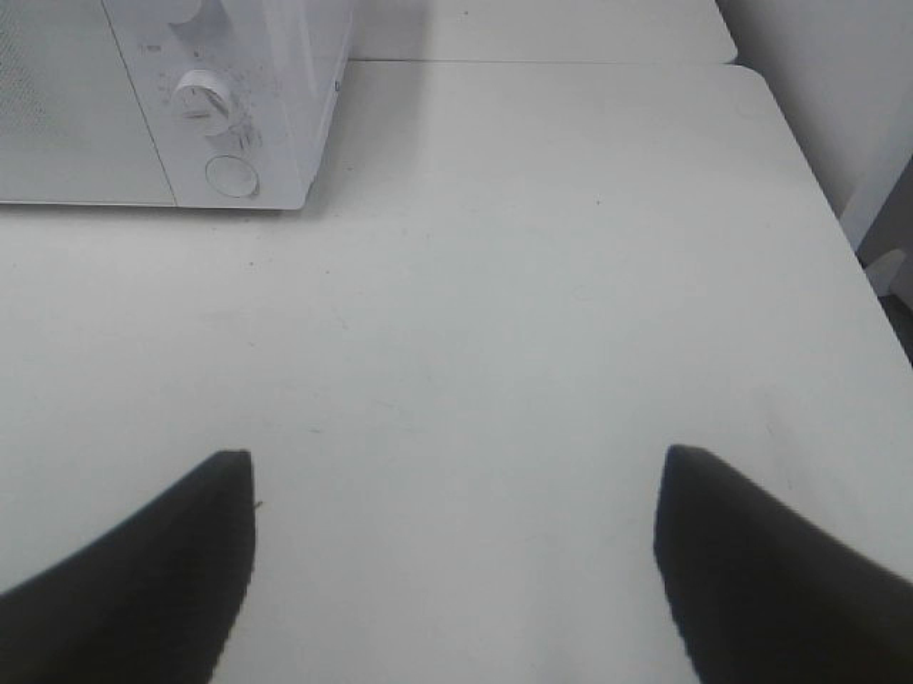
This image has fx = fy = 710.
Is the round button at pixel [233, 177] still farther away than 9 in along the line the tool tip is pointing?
yes

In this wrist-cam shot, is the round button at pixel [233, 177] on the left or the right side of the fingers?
To grasp the round button at pixel [233, 177], the jaws have to slide left.

